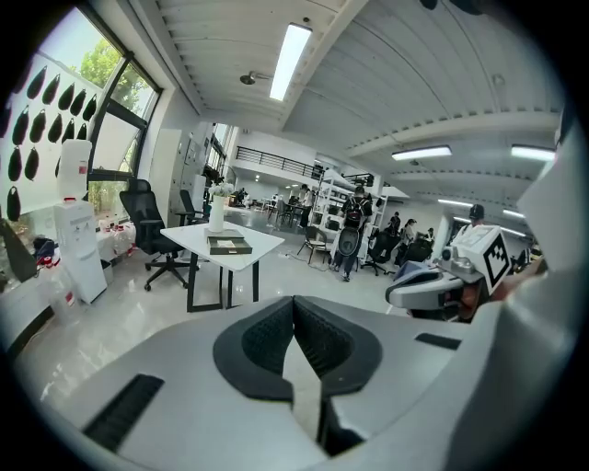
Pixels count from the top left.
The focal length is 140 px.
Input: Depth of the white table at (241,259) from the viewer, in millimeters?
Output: 690 mm.
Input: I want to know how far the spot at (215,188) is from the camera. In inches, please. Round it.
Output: 30 in.
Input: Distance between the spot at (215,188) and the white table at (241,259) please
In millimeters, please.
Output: 473 mm.
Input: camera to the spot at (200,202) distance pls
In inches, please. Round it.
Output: 113 in.
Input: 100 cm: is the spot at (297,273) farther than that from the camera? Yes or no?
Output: Yes.
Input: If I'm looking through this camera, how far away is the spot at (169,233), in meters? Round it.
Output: 0.74 m.
